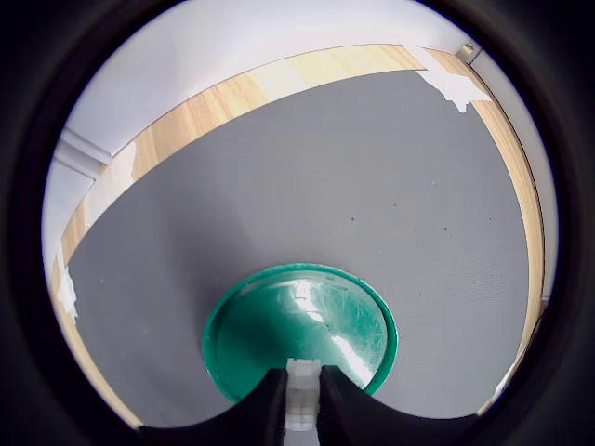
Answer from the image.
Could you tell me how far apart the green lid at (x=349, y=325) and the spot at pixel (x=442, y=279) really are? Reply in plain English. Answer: The distance of the green lid at (x=349, y=325) from the spot at pixel (x=442, y=279) is about 2.1 inches.
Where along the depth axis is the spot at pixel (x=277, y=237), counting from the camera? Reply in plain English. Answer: The estimated depth of the spot at pixel (x=277, y=237) from the camera is 4.3 inches.
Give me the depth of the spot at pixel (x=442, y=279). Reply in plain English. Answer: The distance between the lens and the spot at pixel (x=442, y=279) is 4.3 inches.
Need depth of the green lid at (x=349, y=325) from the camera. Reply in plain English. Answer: In camera coordinates, the green lid at (x=349, y=325) has a depth of 4.0 inches.
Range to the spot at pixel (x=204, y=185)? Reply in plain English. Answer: From the lens, the spot at pixel (x=204, y=185) is about 4.3 inches away.
